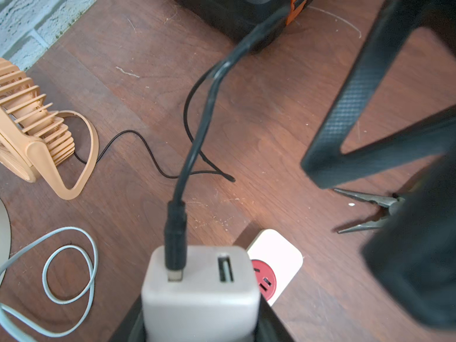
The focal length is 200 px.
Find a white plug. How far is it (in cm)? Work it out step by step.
Location: (200, 312)
Endpoints: (141, 298), (259, 298)
Size in pixels = 259 - 141 = 118 px
Physical size ~ 3.9 cm
Depth = focal length * physical size / size in pixels = 200 * 3.9 / 118 = 6.6 cm
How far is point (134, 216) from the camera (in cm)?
26.4
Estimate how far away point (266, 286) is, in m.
0.190
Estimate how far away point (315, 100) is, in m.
0.253
